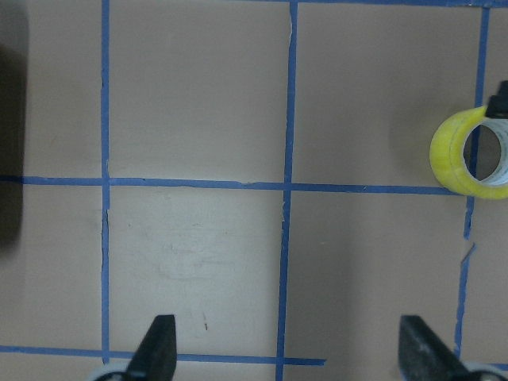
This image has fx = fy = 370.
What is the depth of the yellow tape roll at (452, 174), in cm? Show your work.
Physical size ≈ 10.2 cm
Edge pixels: (468, 109), (468, 194)
Apparent size = 194 - 109 = 85 px
Distance = focal length * physical size / apparent size = 370 * 10.2 / 85 = 44.4 cm
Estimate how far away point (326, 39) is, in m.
0.47
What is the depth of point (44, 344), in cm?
51.0
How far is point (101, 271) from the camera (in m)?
0.50
